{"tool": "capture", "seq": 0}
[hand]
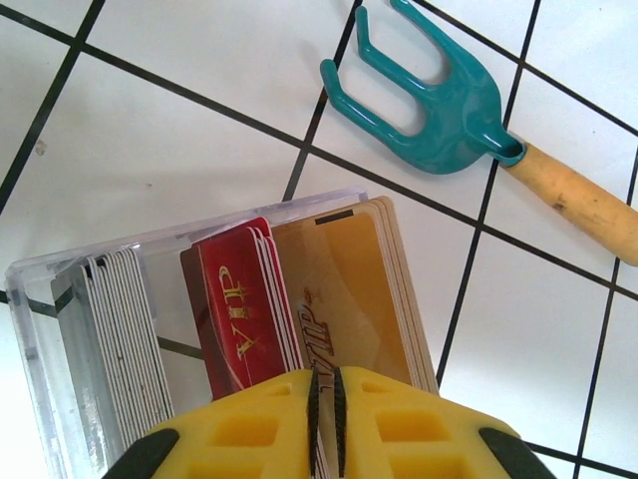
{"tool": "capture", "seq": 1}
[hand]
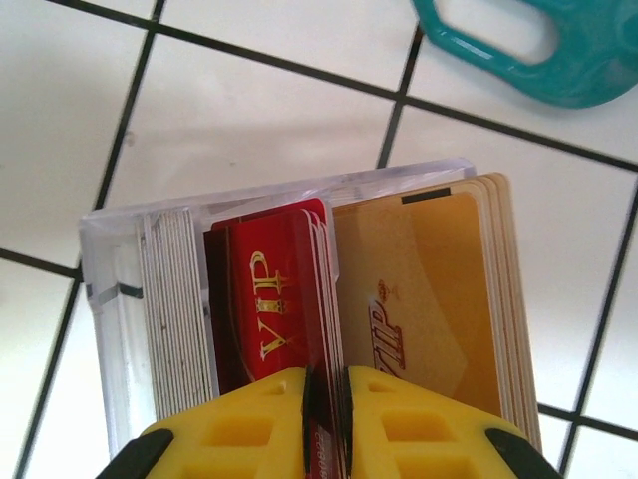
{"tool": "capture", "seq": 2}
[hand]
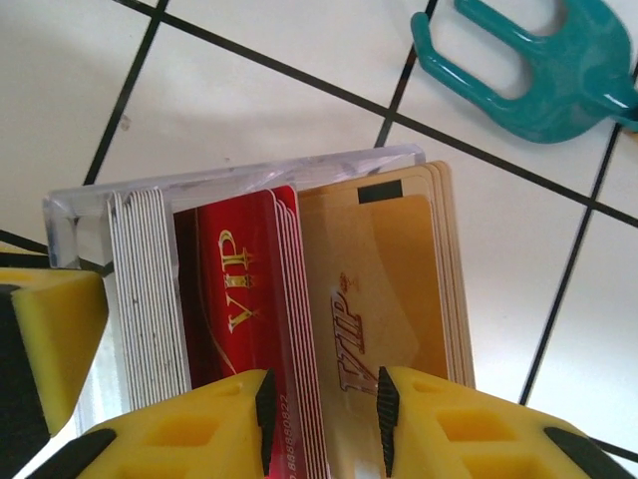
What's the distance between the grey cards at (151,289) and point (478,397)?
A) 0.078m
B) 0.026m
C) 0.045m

A

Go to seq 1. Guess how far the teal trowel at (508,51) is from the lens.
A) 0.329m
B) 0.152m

B

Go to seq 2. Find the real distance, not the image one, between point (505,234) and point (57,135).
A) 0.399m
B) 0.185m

B

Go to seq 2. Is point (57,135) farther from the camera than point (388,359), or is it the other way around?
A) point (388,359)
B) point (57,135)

B

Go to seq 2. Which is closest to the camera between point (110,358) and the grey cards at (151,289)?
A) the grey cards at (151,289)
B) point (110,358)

A

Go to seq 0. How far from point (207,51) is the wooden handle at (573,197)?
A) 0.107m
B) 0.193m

B

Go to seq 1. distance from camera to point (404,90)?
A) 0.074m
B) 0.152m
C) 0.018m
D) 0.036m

B

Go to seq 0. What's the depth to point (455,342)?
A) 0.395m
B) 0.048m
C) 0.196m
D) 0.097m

C

